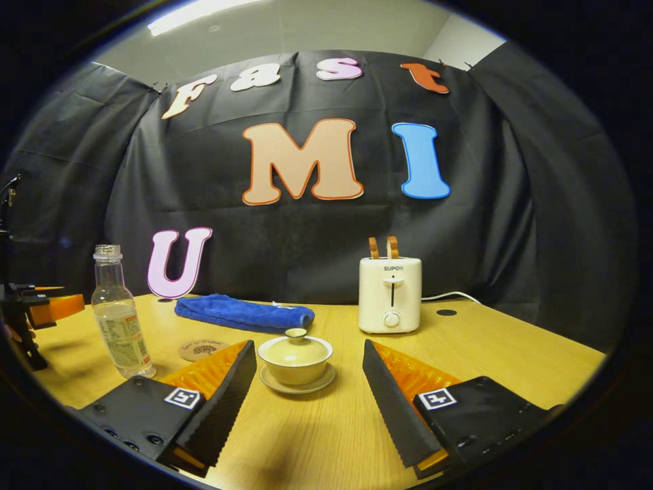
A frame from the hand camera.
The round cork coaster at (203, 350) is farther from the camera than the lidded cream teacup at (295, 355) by 3.0 inches.
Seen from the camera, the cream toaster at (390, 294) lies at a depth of 15.6 inches.
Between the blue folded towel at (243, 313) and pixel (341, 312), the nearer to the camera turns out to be the blue folded towel at (243, 313).
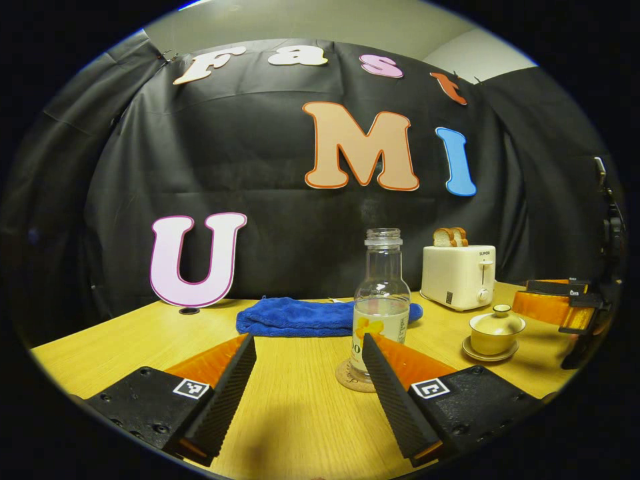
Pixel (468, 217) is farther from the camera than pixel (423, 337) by 11.5 inches.
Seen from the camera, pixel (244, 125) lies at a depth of 20.5 inches.
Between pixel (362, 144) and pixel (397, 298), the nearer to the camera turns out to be pixel (397, 298).
